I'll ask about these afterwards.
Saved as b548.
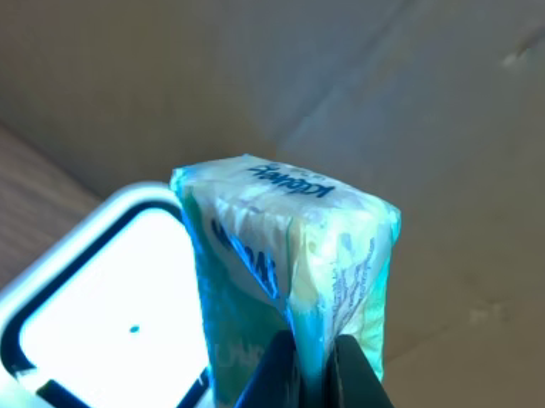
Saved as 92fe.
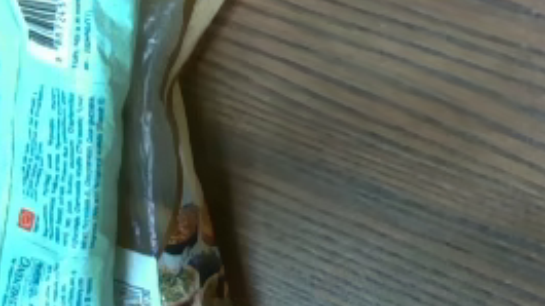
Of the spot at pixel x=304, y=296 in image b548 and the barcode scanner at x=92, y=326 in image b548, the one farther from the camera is the barcode scanner at x=92, y=326 in image b548.
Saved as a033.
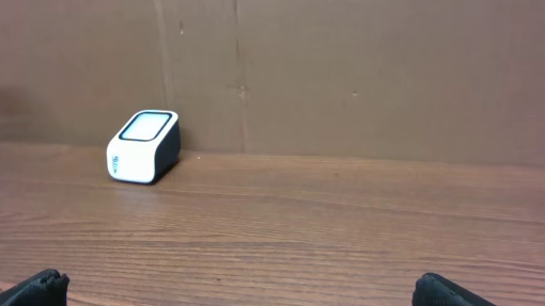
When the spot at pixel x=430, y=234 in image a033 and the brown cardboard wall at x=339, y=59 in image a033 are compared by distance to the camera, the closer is the spot at pixel x=430, y=234 in image a033.
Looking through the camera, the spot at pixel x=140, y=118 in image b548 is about 26 centimeters away.
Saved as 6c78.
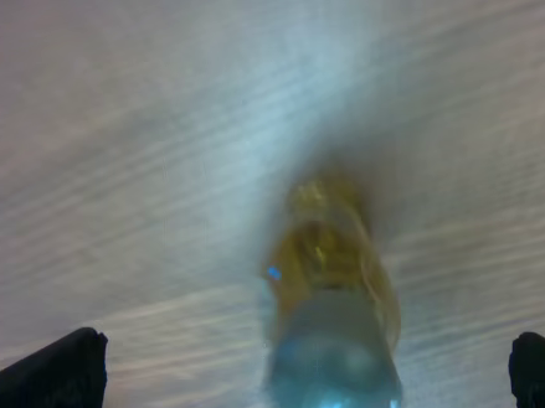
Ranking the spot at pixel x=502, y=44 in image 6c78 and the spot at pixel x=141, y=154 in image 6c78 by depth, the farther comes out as the spot at pixel x=141, y=154 in image 6c78.
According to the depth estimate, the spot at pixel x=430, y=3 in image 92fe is 19 centimeters from the camera.
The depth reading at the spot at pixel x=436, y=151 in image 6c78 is 23 centimeters.
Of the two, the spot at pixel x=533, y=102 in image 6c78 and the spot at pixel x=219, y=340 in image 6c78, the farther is the spot at pixel x=219, y=340 in image 6c78.
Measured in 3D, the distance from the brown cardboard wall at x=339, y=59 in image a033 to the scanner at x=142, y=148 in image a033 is 34 centimeters.
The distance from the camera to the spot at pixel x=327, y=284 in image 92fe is 21 centimeters.
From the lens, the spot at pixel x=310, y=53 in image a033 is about 57 centimeters away.
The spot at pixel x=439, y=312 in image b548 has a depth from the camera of 26 centimeters.
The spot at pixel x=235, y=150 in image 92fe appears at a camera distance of 21 centimeters.
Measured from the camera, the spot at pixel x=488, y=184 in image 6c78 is 23 centimeters away.
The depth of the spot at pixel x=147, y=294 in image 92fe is 19 centimeters.
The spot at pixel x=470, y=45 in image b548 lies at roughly 17 centimeters from the camera.
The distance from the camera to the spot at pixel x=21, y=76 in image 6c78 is 26 centimeters.
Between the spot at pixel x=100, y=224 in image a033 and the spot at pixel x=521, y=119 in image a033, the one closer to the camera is the spot at pixel x=100, y=224 in image a033.
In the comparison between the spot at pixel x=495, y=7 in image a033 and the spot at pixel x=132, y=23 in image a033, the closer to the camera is the spot at pixel x=495, y=7 in image a033.
